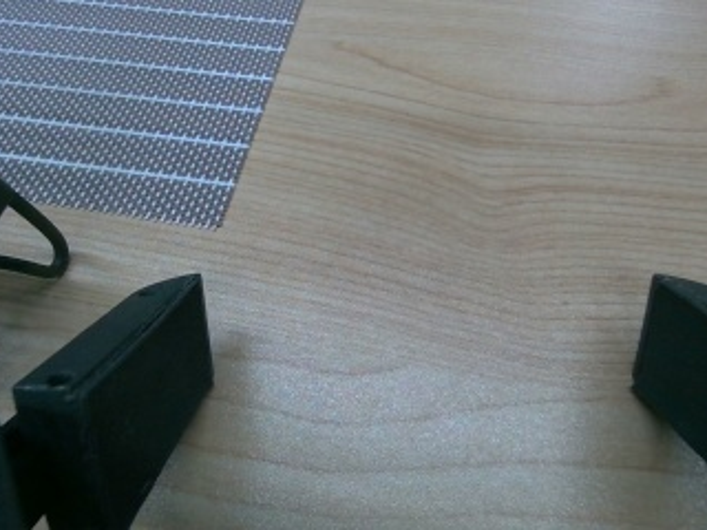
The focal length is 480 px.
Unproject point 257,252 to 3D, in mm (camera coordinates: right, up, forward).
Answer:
(-22, 3, 114)

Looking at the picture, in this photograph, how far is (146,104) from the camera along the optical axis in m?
0.137

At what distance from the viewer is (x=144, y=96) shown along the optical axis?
13.9cm

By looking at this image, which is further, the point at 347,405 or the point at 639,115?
the point at 639,115

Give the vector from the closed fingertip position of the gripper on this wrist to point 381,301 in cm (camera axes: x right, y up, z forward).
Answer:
(-0.9, -0.2, -0.5)

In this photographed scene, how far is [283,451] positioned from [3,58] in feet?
0.475

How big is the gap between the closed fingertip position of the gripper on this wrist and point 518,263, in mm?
24

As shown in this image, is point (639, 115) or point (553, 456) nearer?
point (553, 456)

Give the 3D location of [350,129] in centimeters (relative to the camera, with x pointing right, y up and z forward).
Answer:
(-0.1, 3.7, 13.0)

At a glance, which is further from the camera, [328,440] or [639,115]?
[639,115]

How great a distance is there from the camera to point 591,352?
9.9cm

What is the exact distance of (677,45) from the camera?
14.1 centimetres

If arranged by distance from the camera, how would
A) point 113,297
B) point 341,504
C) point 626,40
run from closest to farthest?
point 341,504 → point 113,297 → point 626,40

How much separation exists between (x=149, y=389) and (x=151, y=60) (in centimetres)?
11.5

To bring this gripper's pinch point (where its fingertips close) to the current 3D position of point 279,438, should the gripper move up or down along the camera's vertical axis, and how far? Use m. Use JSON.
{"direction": "down", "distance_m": 0.027}

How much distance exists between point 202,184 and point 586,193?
97 mm

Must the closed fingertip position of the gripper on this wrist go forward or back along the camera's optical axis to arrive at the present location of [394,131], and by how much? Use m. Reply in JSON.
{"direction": "forward", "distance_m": 0.018}

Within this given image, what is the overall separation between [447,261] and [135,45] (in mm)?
117

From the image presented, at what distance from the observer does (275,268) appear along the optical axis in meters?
0.112

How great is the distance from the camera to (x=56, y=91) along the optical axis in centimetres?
14.1

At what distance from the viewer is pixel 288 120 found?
0.435ft

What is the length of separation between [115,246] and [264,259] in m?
0.036

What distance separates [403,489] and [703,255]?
0.088 m

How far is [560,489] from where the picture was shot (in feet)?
0.287

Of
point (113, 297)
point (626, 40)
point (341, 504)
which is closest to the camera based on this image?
point (341, 504)

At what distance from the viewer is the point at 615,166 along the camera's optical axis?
0.397 feet

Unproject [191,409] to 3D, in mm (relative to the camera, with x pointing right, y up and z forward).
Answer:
(-27, -24, 82)
